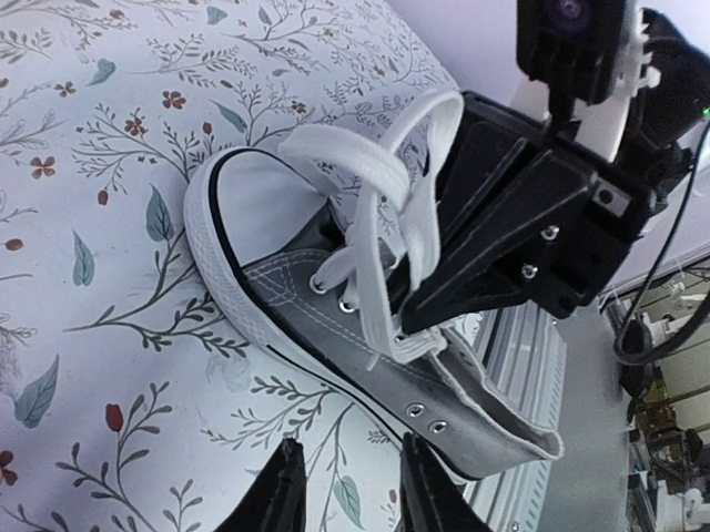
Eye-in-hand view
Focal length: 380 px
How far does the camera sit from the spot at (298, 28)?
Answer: About 33.3 centimetres
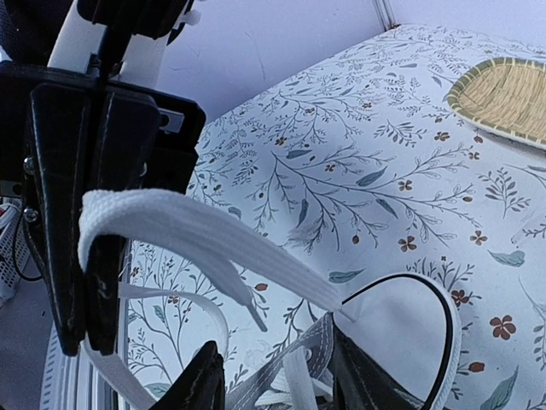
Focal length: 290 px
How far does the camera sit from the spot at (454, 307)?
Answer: About 12.2 centimetres
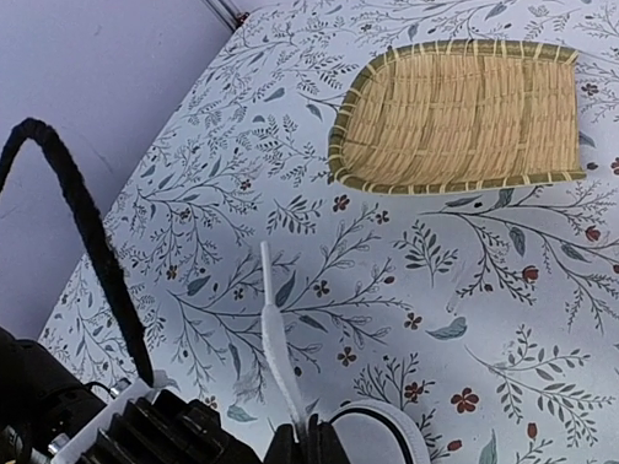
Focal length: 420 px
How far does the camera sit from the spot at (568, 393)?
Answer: About 20.6 centimetres
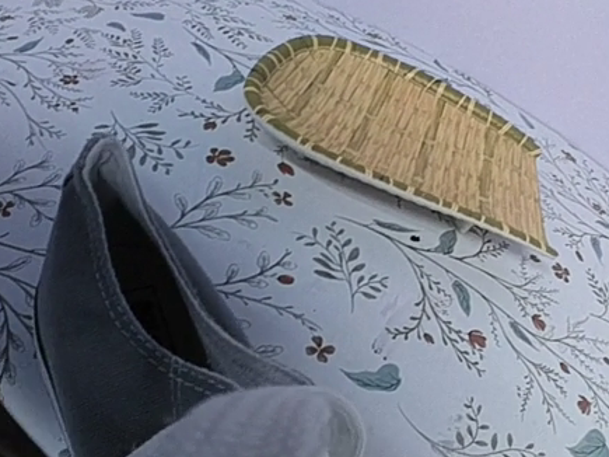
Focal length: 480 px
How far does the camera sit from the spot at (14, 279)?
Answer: About 17.9 centimetres
